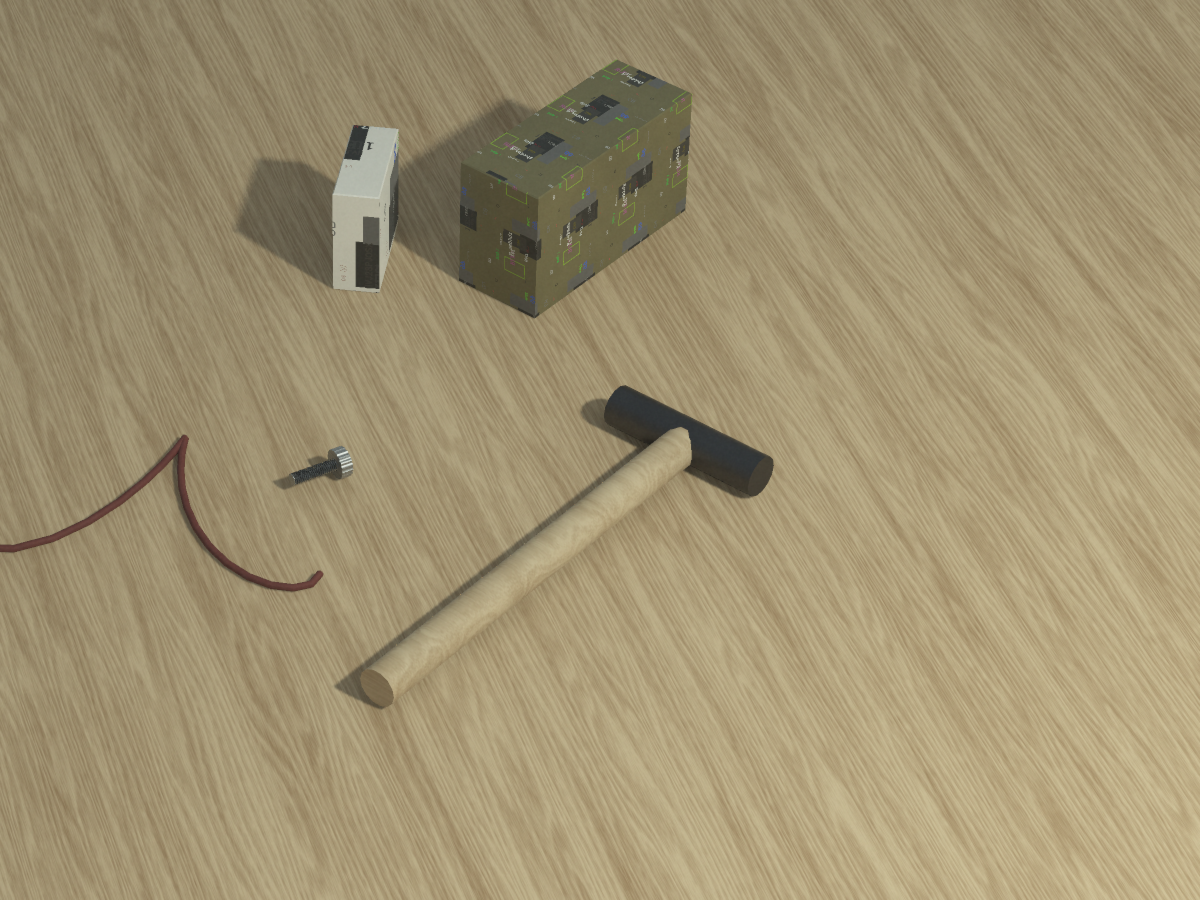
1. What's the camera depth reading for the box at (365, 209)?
approximately 245 cm
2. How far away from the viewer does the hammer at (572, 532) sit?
approximately 227 cm
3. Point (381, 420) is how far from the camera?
approximately 238 cm
